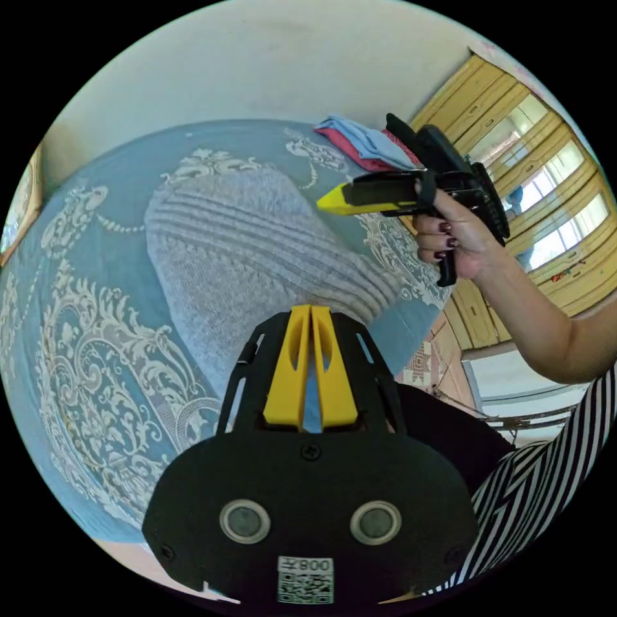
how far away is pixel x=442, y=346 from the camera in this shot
48.4 in
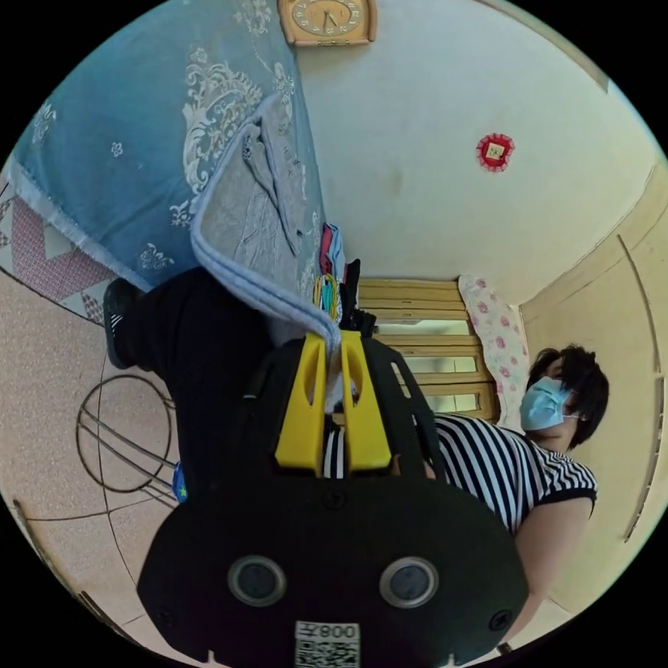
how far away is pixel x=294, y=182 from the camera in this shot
22.8 in
